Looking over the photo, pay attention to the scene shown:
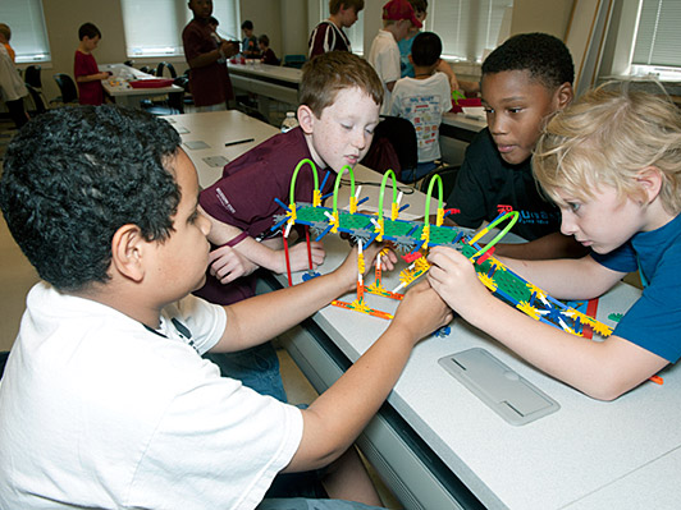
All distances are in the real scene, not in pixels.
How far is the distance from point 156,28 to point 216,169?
9424mm

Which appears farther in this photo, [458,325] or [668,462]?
[458,325]

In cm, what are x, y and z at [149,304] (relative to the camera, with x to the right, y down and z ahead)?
(-29, 8, 75)

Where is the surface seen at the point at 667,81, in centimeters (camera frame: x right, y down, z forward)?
(307, -163, 446)

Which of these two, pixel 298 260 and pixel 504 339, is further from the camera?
pixel 298 260

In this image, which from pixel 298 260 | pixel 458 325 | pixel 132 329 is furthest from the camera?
pixel 298 260

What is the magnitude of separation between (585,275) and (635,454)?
538 millimetres

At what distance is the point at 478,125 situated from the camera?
3414 mm

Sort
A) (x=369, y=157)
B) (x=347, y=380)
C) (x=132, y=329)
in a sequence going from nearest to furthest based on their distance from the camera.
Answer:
(x=132, y=329)
(x=347, y=380)
(x=369, y=157)

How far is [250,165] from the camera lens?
1416mm

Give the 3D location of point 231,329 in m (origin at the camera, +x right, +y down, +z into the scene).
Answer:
(-0.24, 0.16, 1.07)

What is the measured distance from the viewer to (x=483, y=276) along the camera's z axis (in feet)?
3.14

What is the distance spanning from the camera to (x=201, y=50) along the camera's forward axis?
15.0 feet

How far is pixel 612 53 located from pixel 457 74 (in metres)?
2.31

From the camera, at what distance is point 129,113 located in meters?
0.69

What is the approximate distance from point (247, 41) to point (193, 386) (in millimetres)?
9334

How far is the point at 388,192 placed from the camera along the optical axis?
2.01 m

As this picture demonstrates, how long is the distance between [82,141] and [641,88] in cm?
103

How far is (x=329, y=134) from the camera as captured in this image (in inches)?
56.0

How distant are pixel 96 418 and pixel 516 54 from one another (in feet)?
4.66

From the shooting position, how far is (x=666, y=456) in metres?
0.72

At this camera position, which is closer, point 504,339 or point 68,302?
point 68,302

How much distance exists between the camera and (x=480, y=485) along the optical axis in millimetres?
685
